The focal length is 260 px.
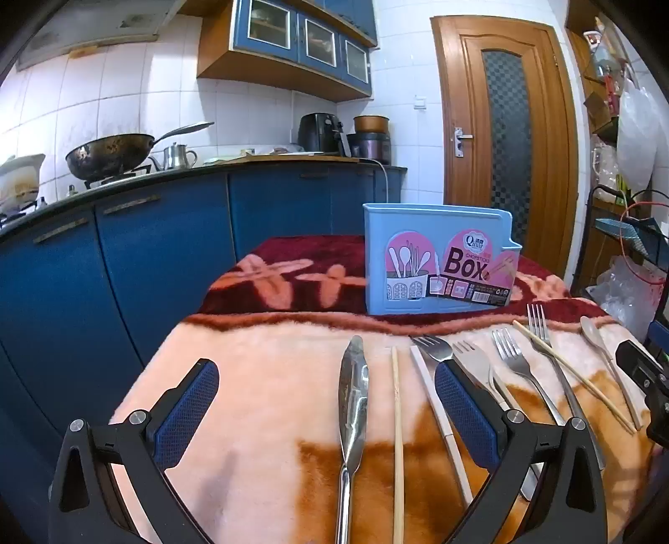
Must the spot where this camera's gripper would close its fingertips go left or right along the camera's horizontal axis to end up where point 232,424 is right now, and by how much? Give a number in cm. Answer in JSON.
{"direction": "left", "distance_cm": 6.2}

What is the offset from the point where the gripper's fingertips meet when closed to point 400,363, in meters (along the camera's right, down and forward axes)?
(0.057, 0.026, 0.061)

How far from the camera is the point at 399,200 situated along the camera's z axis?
158.3cm

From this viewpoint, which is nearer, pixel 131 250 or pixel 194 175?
pixel 131 250

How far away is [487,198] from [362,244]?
46.27 inches

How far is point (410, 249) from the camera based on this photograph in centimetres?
23.9

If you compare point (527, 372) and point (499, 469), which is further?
point (527, 372)

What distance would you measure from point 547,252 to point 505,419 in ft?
5.298

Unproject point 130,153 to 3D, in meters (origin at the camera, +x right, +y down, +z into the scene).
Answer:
(-0.576, -0.385, 0.508)

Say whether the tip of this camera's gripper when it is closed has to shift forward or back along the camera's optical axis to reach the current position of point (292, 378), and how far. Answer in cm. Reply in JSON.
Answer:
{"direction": "forward", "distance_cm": 5.2}

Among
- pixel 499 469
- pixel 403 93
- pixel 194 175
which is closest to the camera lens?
pixel 499 469

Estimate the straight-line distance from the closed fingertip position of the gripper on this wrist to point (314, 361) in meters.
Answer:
0.073

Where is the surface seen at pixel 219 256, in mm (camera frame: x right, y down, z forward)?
(-311, -85, 688)

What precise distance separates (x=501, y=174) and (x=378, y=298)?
1399mm

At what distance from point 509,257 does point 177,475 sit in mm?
356

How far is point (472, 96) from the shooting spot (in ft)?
3.245

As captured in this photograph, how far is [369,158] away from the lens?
137.4 centimetres

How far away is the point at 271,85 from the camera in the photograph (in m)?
1.120

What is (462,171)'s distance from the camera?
48.10 inches

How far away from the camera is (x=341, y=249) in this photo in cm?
46.6

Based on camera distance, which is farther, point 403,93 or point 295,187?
point 403,93

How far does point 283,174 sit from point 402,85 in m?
1.219

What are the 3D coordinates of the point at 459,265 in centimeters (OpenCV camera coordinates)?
(13.4, -2.2, 24.1)

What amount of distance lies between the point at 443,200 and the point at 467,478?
5.281ft

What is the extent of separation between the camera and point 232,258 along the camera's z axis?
0.726 m

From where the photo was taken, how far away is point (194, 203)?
0.582 metres

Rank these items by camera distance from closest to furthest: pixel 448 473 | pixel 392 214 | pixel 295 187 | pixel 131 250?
pixel 448 473 < pixel 392 214 < pixel 131 250 < pixel 295 187
